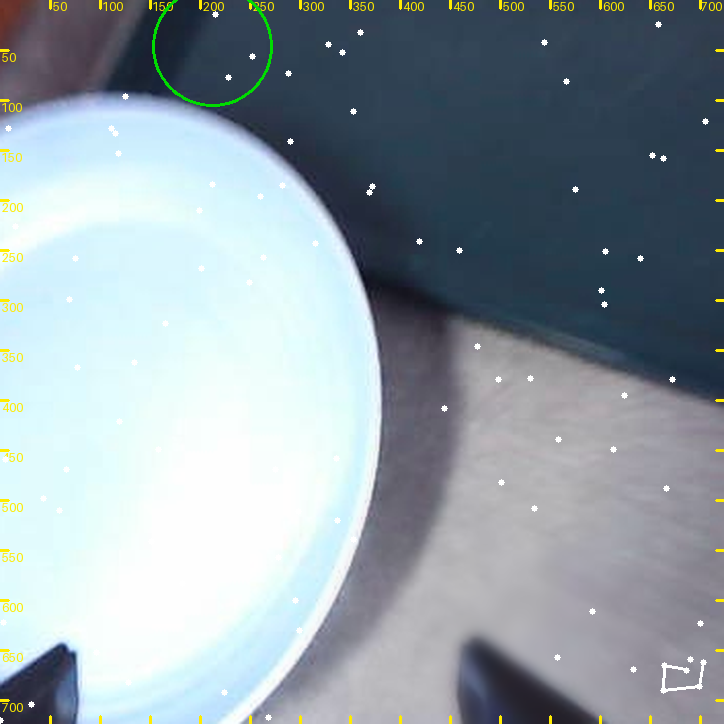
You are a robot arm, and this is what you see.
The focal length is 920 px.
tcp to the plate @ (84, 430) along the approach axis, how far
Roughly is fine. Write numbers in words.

seventeen centimetres

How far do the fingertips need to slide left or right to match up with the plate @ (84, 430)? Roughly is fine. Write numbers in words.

left six centimetres

